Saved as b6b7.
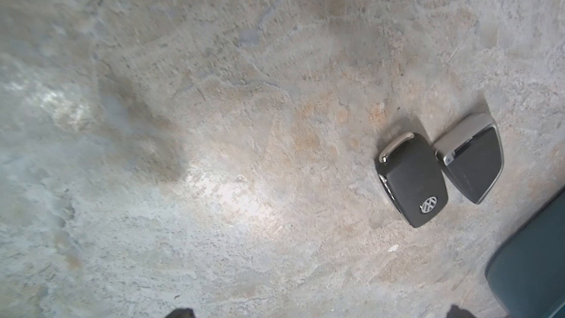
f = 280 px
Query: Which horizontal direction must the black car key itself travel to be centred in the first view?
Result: Left.
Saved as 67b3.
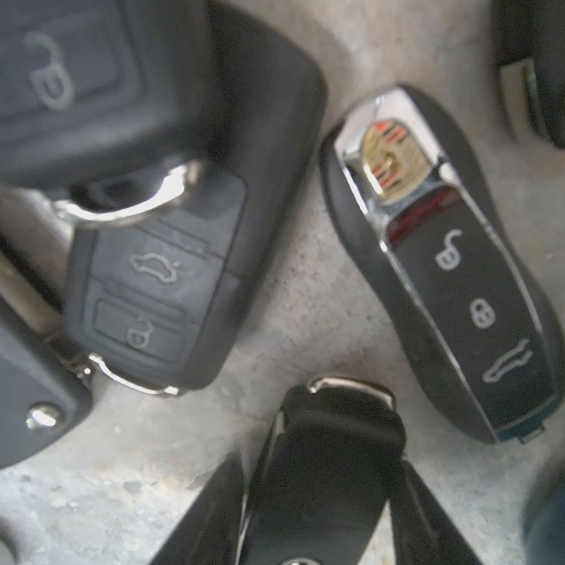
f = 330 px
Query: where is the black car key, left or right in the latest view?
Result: Right.
